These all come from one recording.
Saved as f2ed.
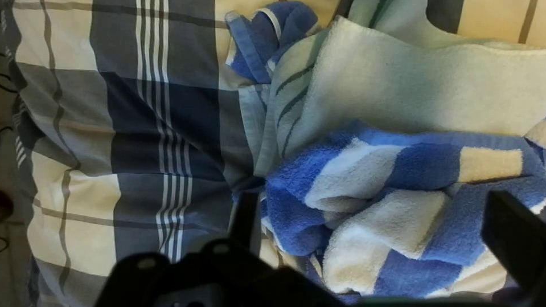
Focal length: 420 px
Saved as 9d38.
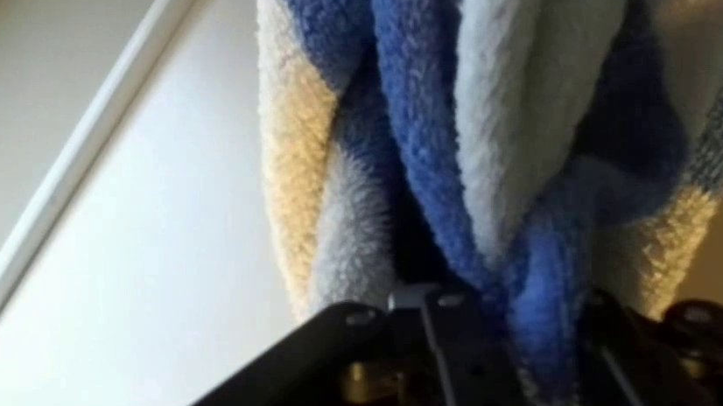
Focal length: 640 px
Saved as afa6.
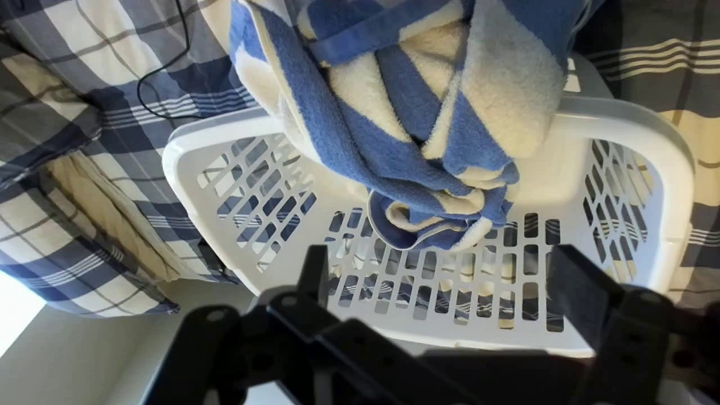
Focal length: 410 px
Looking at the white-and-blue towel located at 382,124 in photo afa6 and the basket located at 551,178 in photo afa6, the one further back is the basket.
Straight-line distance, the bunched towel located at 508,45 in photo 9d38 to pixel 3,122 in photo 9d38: 65 inches.
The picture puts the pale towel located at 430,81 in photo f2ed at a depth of 16 inches.
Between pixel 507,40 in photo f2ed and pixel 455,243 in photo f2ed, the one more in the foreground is pixel 455,243 in photo f2ed.
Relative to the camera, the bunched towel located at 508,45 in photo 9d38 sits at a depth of 4 inches.
